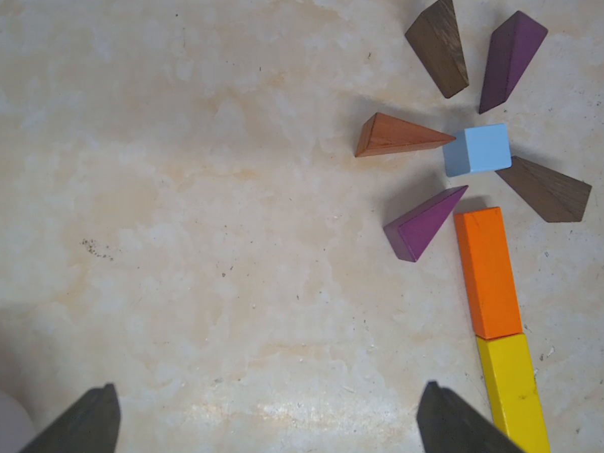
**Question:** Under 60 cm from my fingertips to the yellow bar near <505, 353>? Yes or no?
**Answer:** Yes

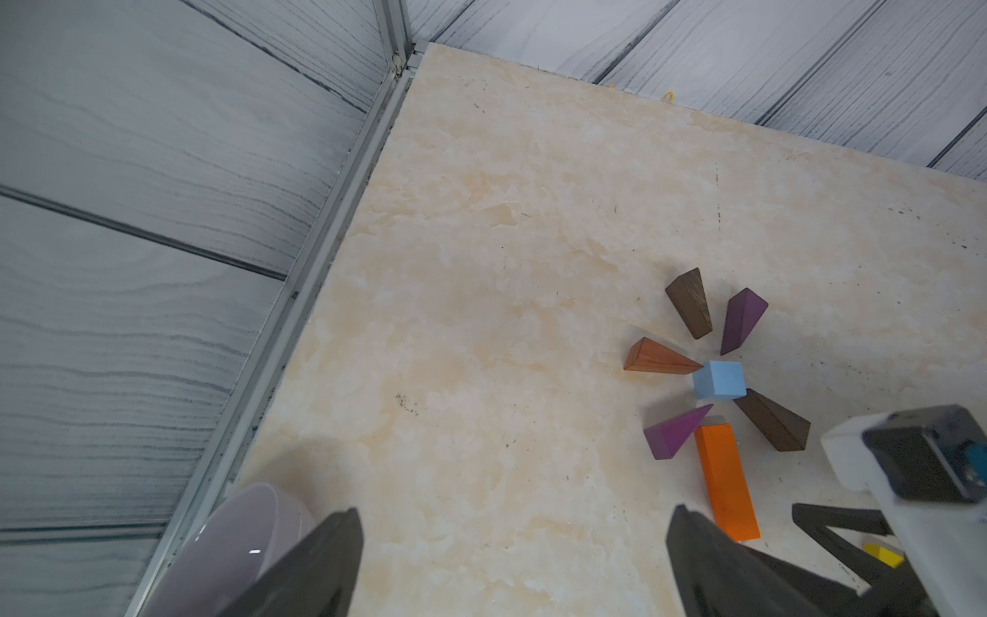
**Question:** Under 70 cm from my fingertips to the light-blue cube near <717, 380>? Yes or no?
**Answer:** Yes

